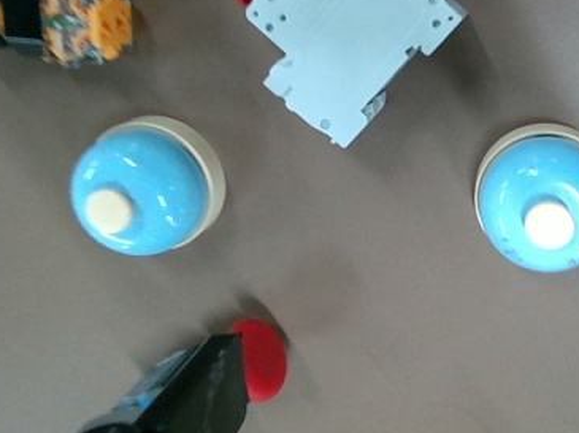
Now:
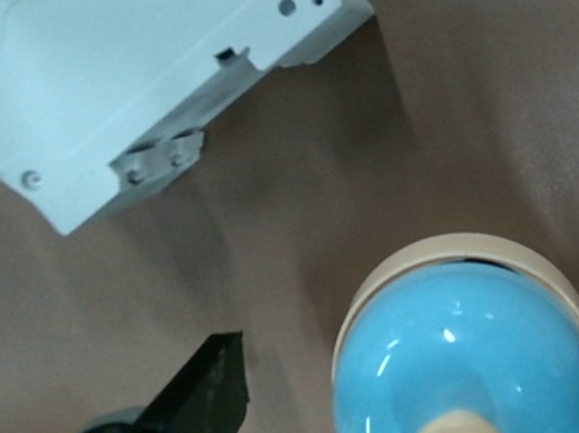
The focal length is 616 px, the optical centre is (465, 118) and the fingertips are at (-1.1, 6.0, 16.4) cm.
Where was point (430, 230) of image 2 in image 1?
[516, 125]
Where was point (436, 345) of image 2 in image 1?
[529, 176]
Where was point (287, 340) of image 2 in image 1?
[447, 196]
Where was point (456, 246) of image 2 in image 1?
[531, 130]
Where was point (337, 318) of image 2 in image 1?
[472, 179]
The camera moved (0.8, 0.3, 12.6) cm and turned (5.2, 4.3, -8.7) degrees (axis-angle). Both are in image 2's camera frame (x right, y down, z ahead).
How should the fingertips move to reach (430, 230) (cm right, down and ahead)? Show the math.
Same point in image 1: (516, 125)
Lens distortion: small
Corrected for the turn = (516, 125) rotated by (-5.2, -4.3, 8.7) degrees = (464, 185)
Disparity in y = 185 - 230 = -45 px
Pixels from centre = 185 - 118 = 67 px
Depth = (focal length · move down - pixels from centre · move ahead) / disparity = (616 · 0.3 - 67 · 12.6) / (-45) = (184.8 - 844.2) / (-45) = -659.4 / (-45) = 14.7 cm
Right of the camera = (x - centre x) · depth / focal length = (430 - 465) · 14.7 / 616 = -0.8 cm
Down from the camera = (y - centre y) · depth / focal length = (230 - 118) · 14.7 / 616 = 2.7 cm
Offset = (right, down, depth) - fingertips = (-0.8, 2.7, 14.7) - (-1.1, 6.0, 16.4) = (0.3, -3.3, -1.7) cm
Between the fingers? no
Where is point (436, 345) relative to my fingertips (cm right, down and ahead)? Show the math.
Same point in image 1: (529, 176)
Lens distortion: small
Corrected for the turn = (529, 176) rotated by (-5.2, -4.3, 8.7) degrees = (469, 238)
Disparity in y = 238 - 345 = -107 px
Pixels from centre = 238 - 118 = 120 px
Depth = (focal length · move down - pixels from centre · move ahead) / disparity = (616 · 0.3 - 120 · 12.6) / (-107) = (184.8 - 1512) / (-107) = -1327.2 / (-107) = 12.4 cm
Right of the camera = (x - centre x) · depth / focal length = (436 - 465) · 12.4 / 616 = -0.6 cm
Down from the camera = (y - centre y) · depth / focal length = (345 - 118) · 12.4 / 616 = 4.6 cm
Offset = (right, down, depth) - fingertips = (-0.6, 4.6, 12.4) - (-1.1, 6.0, 16.4) = (0.5, -1.4, -4.0) cm
Between the fingers? no
